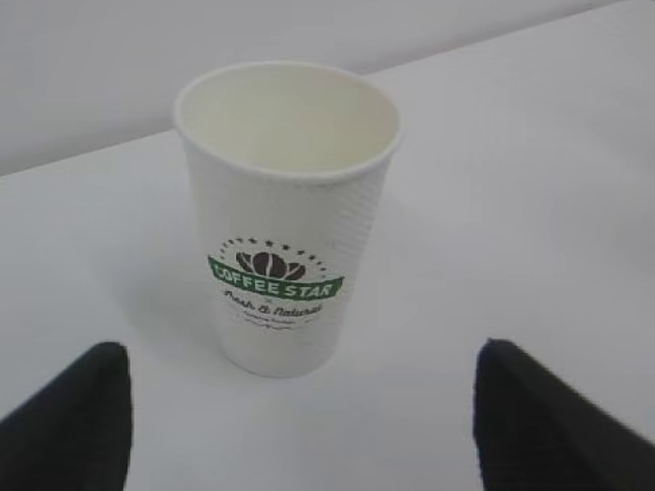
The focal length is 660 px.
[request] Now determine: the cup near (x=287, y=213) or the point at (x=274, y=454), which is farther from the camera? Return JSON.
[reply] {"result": "point at (x=274, y=454)"}
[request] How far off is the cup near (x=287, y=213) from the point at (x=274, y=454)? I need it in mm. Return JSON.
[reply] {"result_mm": 104}
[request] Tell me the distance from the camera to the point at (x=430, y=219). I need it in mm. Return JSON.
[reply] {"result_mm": 399}
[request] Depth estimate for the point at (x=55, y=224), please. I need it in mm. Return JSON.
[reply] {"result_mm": 368}
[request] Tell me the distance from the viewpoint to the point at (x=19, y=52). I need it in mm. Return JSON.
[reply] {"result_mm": 374}
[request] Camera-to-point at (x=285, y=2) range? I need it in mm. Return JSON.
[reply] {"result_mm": 471}
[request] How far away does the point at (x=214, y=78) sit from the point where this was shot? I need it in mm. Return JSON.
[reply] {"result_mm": 258}
